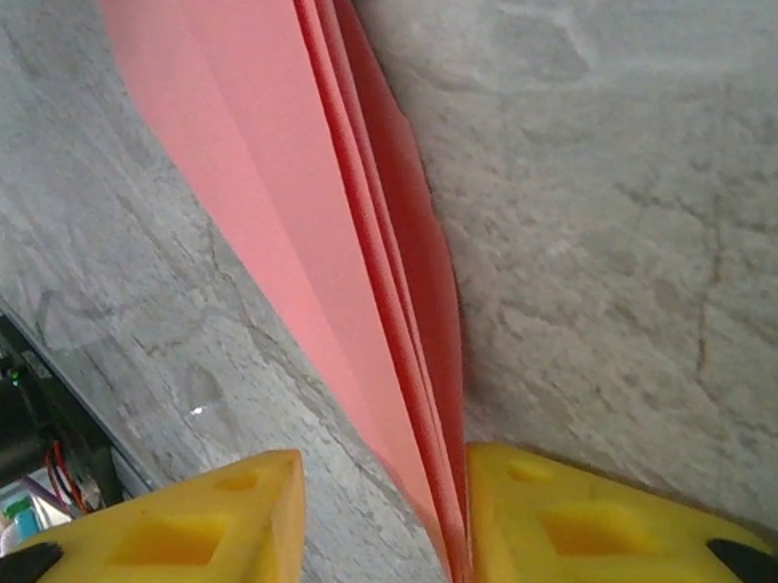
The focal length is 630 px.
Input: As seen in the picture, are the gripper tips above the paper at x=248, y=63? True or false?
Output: False.
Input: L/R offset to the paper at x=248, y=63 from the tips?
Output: My estimate is 2.3 cm left.
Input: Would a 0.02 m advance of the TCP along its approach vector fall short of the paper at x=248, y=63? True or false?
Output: true
